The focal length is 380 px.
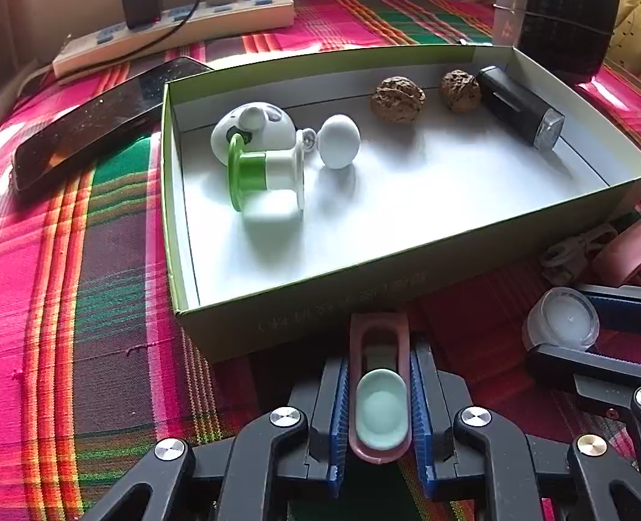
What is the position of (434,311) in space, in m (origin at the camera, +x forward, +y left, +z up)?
(0.136, -0.042, -0.019)

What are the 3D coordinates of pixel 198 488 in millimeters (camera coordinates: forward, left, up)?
(68, 28, -48)

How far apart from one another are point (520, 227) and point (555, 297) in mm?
29

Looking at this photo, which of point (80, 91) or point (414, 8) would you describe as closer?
point (80, 91)

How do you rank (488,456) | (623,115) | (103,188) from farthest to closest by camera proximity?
(623,115) > (103,188) > (488,456)

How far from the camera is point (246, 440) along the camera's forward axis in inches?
2.89

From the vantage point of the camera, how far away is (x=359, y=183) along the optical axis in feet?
0.583

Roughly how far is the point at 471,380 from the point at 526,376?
2.2 cm

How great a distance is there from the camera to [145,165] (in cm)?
19.2

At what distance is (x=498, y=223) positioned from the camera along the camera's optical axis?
4.53 inches

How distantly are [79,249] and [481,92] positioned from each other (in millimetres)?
250

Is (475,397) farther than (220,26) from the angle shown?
No

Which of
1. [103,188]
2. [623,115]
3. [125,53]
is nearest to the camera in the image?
[103,188]

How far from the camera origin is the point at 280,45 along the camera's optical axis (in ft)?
0.951

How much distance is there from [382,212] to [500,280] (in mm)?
60

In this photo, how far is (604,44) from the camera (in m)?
0.221

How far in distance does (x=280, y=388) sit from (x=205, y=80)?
15.9 cm

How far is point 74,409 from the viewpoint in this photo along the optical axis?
0.114 m

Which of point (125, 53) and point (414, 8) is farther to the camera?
point (414, 8)

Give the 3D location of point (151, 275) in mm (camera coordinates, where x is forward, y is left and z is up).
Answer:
(150, 72, -7)

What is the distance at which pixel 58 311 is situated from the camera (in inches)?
5.47

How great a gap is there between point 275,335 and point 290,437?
0.166 feet

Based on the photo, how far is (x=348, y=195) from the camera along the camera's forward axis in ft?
0.566
